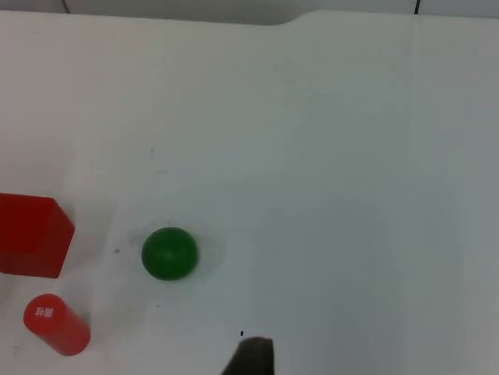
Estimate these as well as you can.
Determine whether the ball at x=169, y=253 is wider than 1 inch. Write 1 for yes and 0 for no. 1
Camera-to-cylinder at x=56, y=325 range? 15.5 inches
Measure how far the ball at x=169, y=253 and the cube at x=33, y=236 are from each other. 4.0 inches
